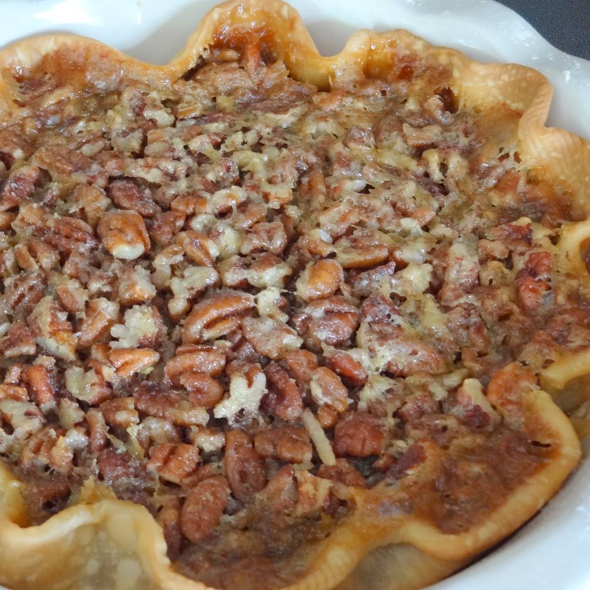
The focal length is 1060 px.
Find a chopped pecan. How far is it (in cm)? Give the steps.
Position in the image: (243, 466)
Edge pixels: (234, 429), (250, 500)
Apparent size = sqrt((250 - 234)^2 + (500 - 429)^2) = 73 px
Actual size: about 2.0 cm
Depth = focal length * actual size / apparent size = 1060 * 2.0 / 73 = 29.0 cm
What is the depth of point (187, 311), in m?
0.33
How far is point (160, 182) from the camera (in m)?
0.36
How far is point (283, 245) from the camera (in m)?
0.34
